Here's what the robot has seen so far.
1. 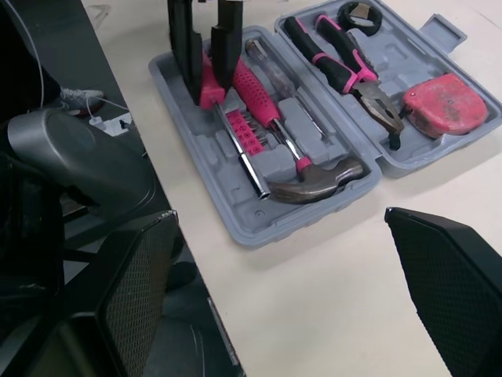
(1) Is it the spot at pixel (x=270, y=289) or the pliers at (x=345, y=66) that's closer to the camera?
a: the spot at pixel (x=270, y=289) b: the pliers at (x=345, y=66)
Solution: a: the spot at pixel (x=270, y=289)
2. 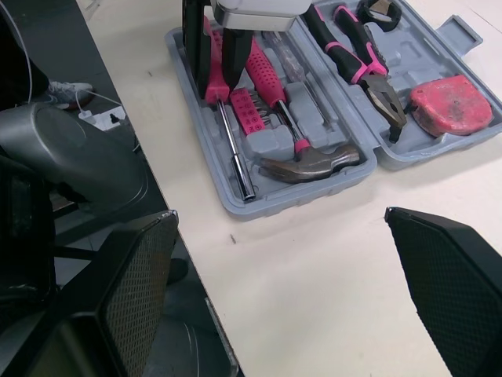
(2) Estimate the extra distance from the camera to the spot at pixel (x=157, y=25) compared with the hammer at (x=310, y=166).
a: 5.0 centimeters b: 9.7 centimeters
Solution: b: 9.7 centimeters
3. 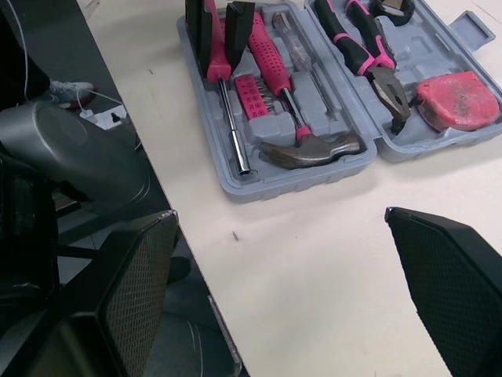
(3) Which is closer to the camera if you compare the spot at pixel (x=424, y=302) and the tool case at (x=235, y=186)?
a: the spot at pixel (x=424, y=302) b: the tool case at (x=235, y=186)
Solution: a: the spot at pixel (x=424, y=302)
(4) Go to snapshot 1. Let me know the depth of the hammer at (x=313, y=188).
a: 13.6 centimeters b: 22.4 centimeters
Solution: b: 22.4 centimeters
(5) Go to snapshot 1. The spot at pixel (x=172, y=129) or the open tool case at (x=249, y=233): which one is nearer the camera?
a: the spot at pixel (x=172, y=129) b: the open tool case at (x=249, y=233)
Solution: b: the open tool case at (x=249, y=233)
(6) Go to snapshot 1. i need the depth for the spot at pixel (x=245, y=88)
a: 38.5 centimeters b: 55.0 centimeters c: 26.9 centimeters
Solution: c: 26.9 centimeters
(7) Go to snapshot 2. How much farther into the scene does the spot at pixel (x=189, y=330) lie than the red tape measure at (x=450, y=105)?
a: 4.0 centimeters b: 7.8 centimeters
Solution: b: 7.8 centimeters
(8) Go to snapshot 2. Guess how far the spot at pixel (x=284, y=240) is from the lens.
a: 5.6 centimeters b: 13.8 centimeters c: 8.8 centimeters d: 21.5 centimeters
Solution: d: 21.5 centimeters
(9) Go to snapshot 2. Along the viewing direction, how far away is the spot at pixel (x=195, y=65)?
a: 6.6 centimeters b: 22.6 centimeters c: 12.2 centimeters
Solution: b: 22.6 centimeters
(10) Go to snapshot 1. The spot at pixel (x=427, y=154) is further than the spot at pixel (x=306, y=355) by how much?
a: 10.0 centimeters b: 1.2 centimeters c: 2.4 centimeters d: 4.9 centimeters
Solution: d: 4.9 centimeters
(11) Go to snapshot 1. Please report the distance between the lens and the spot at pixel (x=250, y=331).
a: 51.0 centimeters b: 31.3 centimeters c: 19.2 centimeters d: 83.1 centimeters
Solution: c: 19.2 centimeters
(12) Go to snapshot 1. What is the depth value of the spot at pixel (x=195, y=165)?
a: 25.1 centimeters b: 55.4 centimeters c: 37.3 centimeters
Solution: a: 25.1 centimeters
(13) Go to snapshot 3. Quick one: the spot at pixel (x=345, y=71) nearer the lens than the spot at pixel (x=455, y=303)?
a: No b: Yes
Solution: a: No
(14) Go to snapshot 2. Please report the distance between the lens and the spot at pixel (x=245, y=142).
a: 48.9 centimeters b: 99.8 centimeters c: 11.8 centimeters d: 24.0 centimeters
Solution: d: 24.0 centimeters
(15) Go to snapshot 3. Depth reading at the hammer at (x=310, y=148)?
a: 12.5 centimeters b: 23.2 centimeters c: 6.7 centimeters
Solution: b: 23.2 centimeters
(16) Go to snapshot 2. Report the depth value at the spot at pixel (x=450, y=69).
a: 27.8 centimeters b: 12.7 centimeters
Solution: a: 27.8 centimeters
